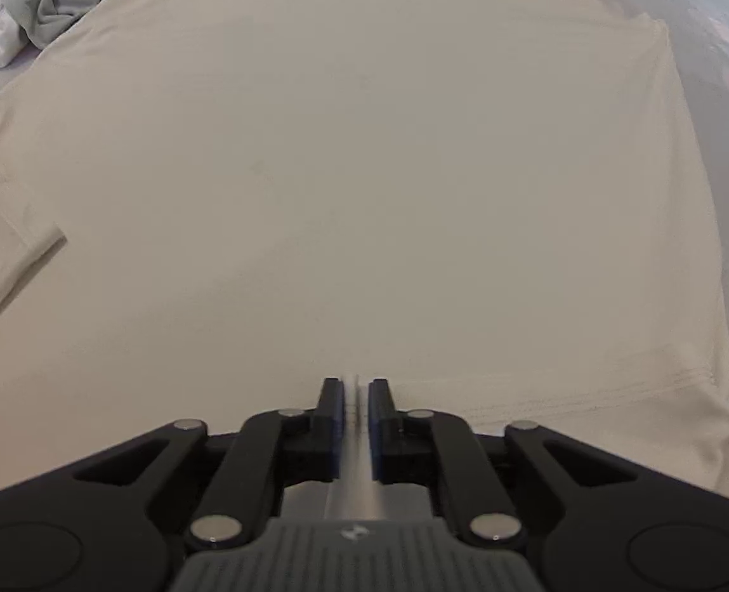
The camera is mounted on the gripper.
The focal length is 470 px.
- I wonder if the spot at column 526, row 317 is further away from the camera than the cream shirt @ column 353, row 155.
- No.
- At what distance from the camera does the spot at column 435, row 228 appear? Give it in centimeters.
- 20.4 centimeters or so.
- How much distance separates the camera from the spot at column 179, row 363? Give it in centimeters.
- Estimated at 17.0 centimeters.
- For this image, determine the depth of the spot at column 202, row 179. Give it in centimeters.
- 21.8 centimeters from the camera.
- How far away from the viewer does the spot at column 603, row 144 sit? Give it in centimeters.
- Around 23.8 centimeters.
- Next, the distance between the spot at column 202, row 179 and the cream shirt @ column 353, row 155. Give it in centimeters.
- My estimate is 7.5 centimeters.
